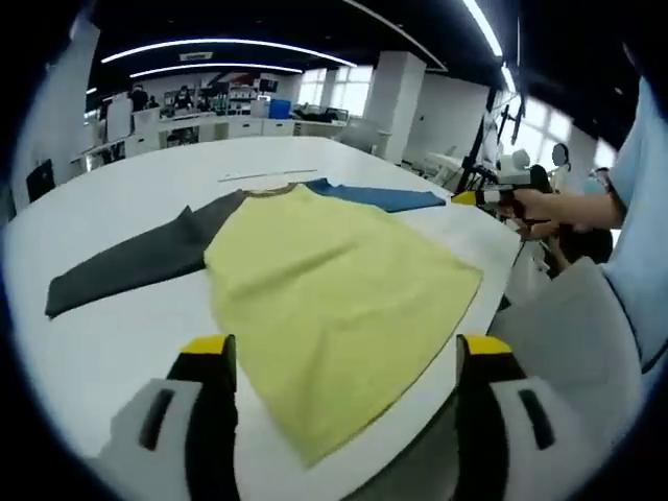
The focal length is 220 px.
The image puts point [340, 431] at a depth of 123 mm.
Point [388, 71] and point [160, 187] sit about 4652 mm from each other.
Measured from the camera, the closer of point [377, 197] and point [388, 71] is point [377, 197].
The distance between the lens and point [482, 103] is 3178 mm.
Looking through the camera, point [207, 261] is about 233 mm away.
Of point [160, 187] and point [433, 160], the shallower in depth is point [160, 187].
Between point [377, 197] and point [207, 261], the distance is 401 mm.
